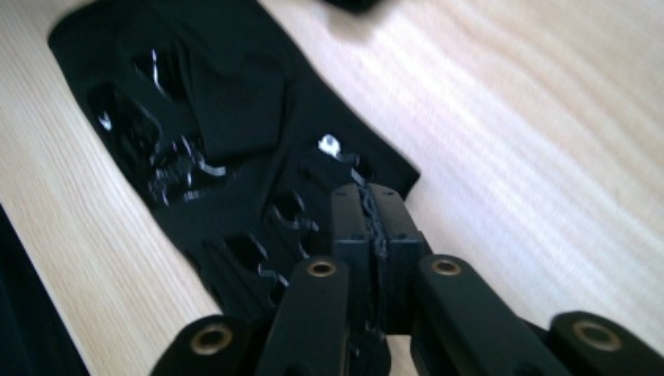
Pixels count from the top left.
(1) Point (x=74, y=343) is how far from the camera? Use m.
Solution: 0.141 metres
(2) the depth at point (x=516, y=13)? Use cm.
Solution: 17.0 centimetres
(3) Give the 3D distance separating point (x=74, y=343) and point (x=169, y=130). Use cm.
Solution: 9.8 centimetres
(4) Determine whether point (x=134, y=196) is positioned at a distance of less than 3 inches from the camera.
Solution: No
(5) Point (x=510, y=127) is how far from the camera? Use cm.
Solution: 15.7 centimetres
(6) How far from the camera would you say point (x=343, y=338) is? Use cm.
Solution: 5.3 centimetres
